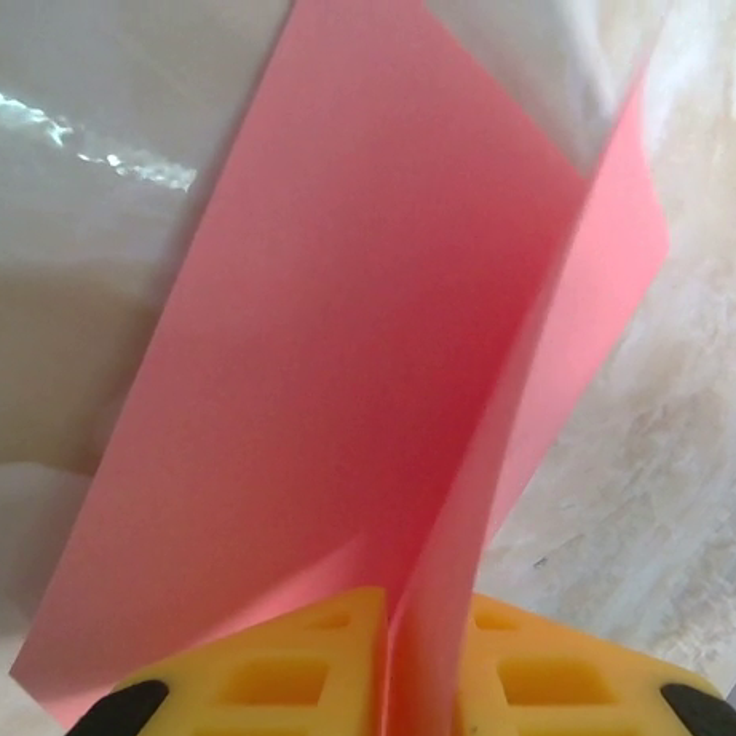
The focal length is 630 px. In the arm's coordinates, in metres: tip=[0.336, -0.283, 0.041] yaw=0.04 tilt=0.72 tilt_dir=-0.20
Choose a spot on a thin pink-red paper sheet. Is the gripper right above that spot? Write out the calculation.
Thin pink-red paper sheet: at (404, 294)
Spot straight below the gripper: (324, 524)
Gap right in the image ≈ 0.019 m
Gap up in the image ≈ 0.037 m
Image right, in the arm's axes = (cos(yaw), sin(yaw)) = (cos(0.04), sin(0.04)) = (0.999, 0.040)
Image up, in the arm's axes = (-sin(yaw), cos(yaw)) = (-0.040, 0.999)
Move = gap right × image right + gap up × image up = 0.019 × (0.999, 0.040) + 0.037 × (-0.040, 0.999) = (0.018, 0.038) m
Target = tip + move = (0.336, -0.283) + (0.018, 0.038) = (0.354, -0.245) m
Distance to move = √(0.018² + 0.038²) = 0.042 m
Lined up (within 0.02 m)? 0.042 ≥ 0.02, so no
